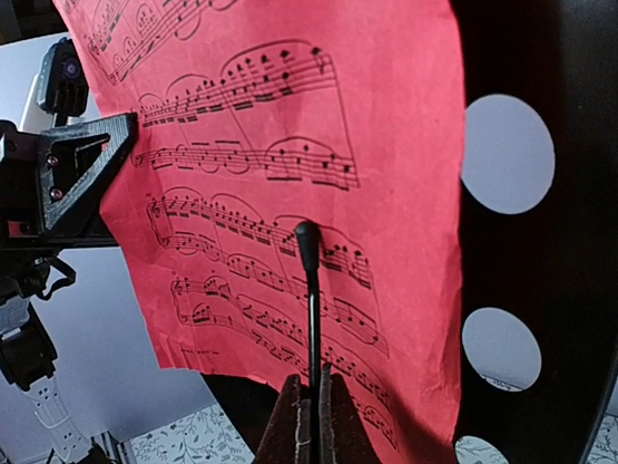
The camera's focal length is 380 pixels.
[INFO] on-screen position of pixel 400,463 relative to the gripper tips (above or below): below
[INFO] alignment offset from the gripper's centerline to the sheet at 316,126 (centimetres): right by 0.1, then up by 6.1
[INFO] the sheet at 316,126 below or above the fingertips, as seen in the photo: above
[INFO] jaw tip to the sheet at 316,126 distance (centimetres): 7.0
